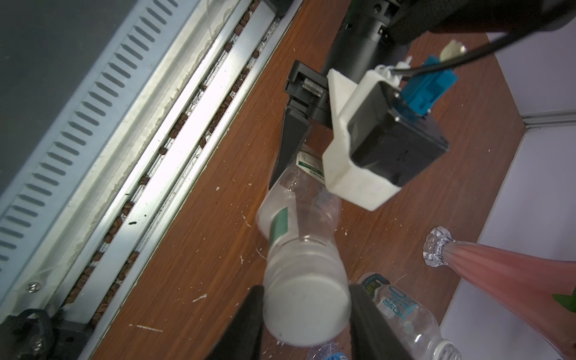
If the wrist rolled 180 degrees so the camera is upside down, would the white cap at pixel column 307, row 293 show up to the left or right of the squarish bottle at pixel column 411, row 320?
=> Right.
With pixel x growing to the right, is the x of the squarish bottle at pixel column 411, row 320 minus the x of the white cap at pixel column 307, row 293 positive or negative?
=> Positive.
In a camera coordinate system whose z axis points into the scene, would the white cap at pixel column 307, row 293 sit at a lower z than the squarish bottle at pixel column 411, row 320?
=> Yes.
